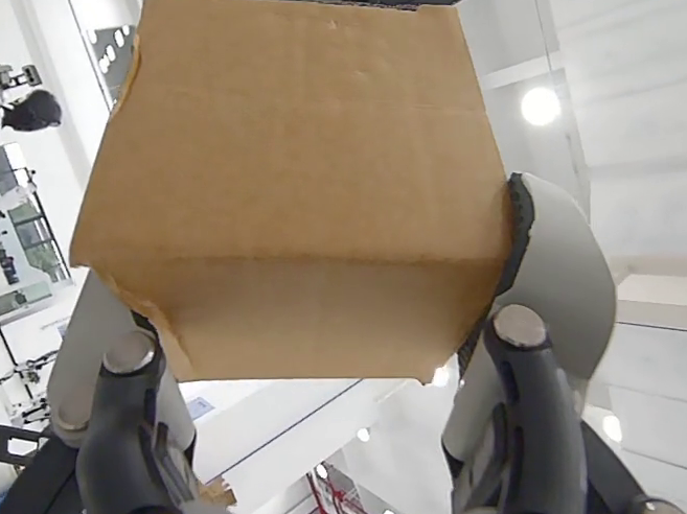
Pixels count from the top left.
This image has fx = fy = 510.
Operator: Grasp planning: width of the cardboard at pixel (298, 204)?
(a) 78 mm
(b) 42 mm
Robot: a
